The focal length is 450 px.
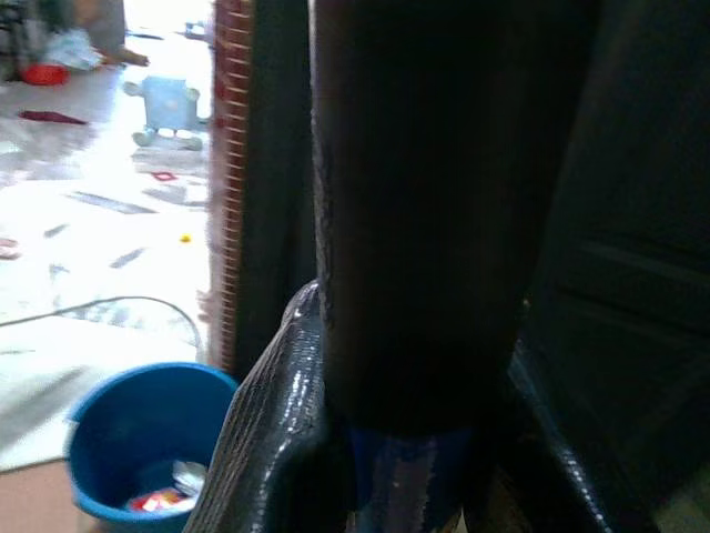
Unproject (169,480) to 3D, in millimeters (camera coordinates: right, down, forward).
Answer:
(-347, 411, 854)

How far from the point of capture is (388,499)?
0.213 feet

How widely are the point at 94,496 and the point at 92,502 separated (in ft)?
0.25

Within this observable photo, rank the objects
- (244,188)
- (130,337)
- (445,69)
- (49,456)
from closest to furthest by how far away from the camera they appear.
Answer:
(445,69) → (244,188) → (49,456) → (130,337)

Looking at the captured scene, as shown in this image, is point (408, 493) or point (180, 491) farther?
point (180, 491)

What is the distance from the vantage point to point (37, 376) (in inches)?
39.42

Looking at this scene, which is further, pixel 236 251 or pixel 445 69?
pixel 236 251

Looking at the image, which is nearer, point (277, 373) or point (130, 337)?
point (277, 373)

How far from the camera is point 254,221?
764mm

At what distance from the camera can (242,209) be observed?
74.8cm

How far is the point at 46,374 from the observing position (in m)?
1.01

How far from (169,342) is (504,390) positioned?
1.20m

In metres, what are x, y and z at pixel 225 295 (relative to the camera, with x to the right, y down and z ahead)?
(-0.238, 0.062, 0.846)

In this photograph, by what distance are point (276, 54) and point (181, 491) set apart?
2.541ft

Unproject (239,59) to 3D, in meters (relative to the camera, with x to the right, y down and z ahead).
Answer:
(-0.157, -0.281, 0.623)

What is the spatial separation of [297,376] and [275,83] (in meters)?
0.64

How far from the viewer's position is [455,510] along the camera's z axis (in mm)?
69

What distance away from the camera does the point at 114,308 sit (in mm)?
1211

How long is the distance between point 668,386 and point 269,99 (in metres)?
0.82

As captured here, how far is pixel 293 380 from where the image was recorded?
0.06 m

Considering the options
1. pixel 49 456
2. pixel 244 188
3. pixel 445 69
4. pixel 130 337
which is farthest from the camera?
pixel 130 337

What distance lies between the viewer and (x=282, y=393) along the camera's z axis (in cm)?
6.0
